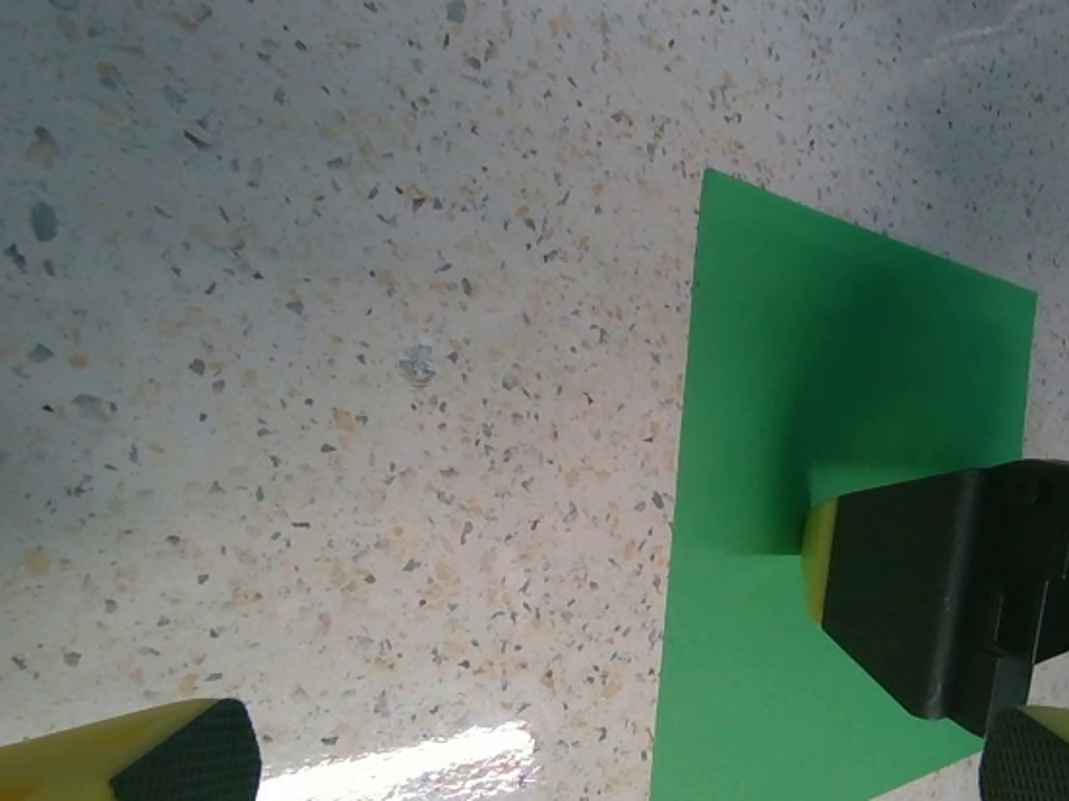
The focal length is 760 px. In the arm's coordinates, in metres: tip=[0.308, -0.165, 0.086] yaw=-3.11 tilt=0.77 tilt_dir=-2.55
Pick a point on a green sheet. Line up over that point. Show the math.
Green sheet: pixel (858, 362)
Going straight down, the gripper lands at: (379, 604)
Error right in the image: about 0.159 m
Error up in the image: about 0.052 m
Image right, in the arm's axes = (cos(yaw), sin(yaw)) = (cos(-3.11), sin(-3.11)) = (-1.000, -0.032)
Image up, in the arm's axes = (-sin(yaw), cos(yaw)) = (0.032, -1.000)
Move = error right * image right + error up * image up = 0.159 * (-1.000, -0.032) + 0.052 * (0.032, -1.000) = (-0.157, -0.057) m
Target = tip + move = (0.308, -0.165) + (-0.157, -0.057) = (0.151, -0.222) m
Length of the move = sqrt((-0.157)^2 + (-0.057)^2) = 0.167 m
Lined up before moving (within 0.02 m)? 0.167 >= 0.02, so no
